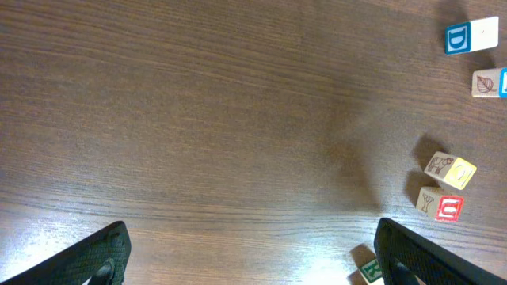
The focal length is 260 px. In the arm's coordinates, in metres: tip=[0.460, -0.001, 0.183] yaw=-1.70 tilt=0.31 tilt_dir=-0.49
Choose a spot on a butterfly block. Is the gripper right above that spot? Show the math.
Butterfly block: at (440, 204)
Spot straight below the gripper: (233, 145)
Error right in the picture ≈ 0.237 m
Error up in the picture ≈ -0.066 m
Picture right, in the arm's axes = (cos(yaw), sin(yaw)) = (cos(-1.70), sin(-1.70)) = (-0.129, -0.992)
Picture up, in the arm's axes = (-sin(yaw), cos(yaw)) = (0.992, -0.129)
Move = error right × picture right + error up × picture up = 0.237 × (-0.129, -0.992) + (-0.066) × (0.992, -0.129) = (-0.096, -0.227) m
Goal = tip + move = (0.460, -0.001) + (-0.096, -0.227) = (0.364, -0.228) m
Length of the move = √((-0.096)² + (-0.227)²) = 0.246 m
Lined up (within 0.02 m)? 0.246 ≥ 0.02, so no
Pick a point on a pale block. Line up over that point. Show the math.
Pale block: at (488, 78)
Spot straight below the gripper: (233, 145)
Error right in the picture ≈ 0.280 m
Error up in the picture ≈ 0.077 m
Picture right, in the arm's axes = (cos(yaw), sin(yaw)) = (cos(-1.70), sin(-1.70)) = (-0.129, -0.992)
Picture up, in the arm's axes = (-sin(yaw), cos(yaw)) = (0.992, -0.129)
Move = error right × picture right + error up × picture up = 0.280 × (-0.129, -0.992) + 0.077 × (0.992, -0.129) = (0.040, -0.288) m
Goal = tip + move = (0.460, -0.001) + (0.040, -0.288) = (0.500, -0.289) m
Length of the move = √(0.040² + (-0.288)²) = 0.291 m
Lined up to begin with (within 0.02 m)? 0.291 ≥ 0.02, so no
